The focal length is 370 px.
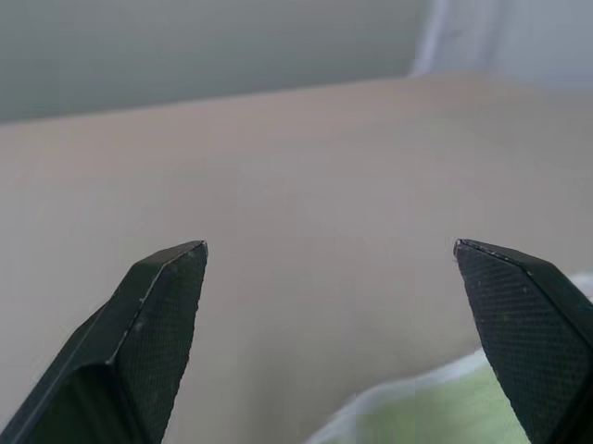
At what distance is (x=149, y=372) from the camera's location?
2.54 inches

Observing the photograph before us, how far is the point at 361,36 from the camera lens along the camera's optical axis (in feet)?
2.75

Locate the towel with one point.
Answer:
[435, 411]

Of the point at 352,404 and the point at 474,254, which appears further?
the point at 352,404

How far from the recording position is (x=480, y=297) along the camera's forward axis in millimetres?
90

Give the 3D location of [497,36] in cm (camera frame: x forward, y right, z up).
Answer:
(86.1, 47.8, 44.8)

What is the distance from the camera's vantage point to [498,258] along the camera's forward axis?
0.265 feet

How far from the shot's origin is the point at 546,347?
2.59 inches

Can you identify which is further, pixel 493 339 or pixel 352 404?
pixel 352 404

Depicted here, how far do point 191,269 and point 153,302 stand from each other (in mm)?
23

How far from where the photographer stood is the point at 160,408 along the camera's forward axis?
0.07m

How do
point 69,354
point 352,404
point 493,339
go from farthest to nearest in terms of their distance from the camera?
point 352,404, point 493,339, point 69,354

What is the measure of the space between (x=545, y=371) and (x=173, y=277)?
7.4 cm

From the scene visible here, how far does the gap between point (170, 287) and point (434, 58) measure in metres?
1.02

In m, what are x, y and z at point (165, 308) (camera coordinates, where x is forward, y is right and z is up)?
(0.072, -0.026, -0.017)

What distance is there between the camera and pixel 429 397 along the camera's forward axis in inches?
6.57

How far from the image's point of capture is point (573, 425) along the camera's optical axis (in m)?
0.06

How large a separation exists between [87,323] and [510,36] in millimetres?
1061
